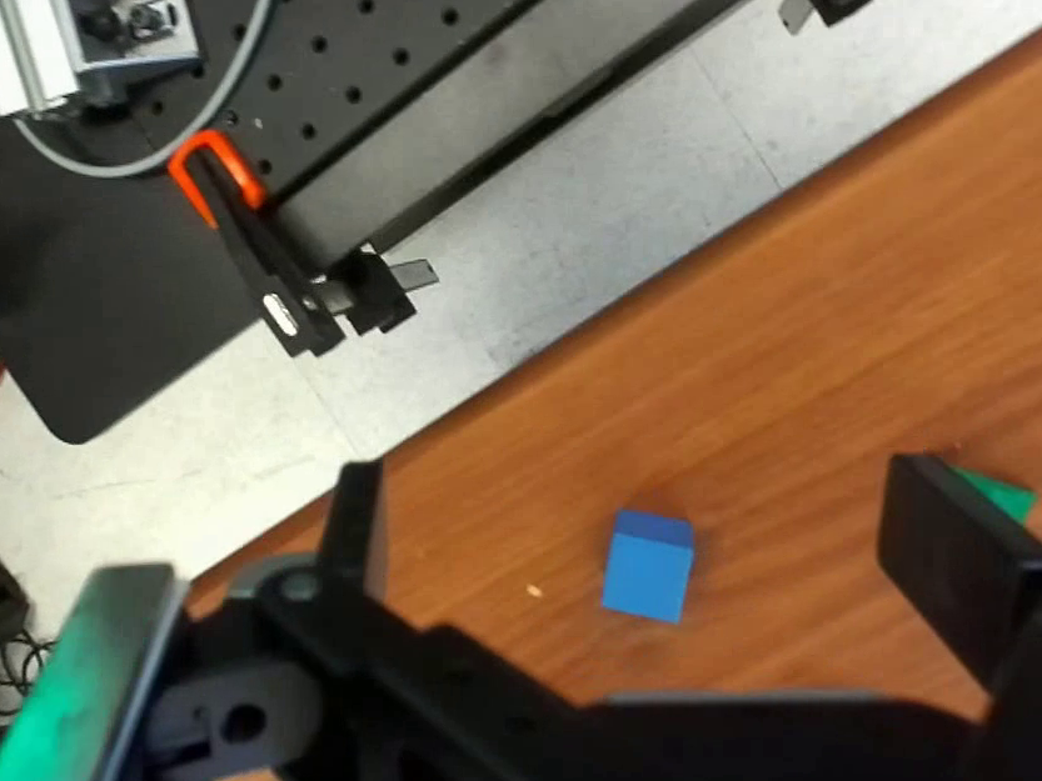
- estimated width of the blue block located at (x=652, y=541): 2.9 centimetres
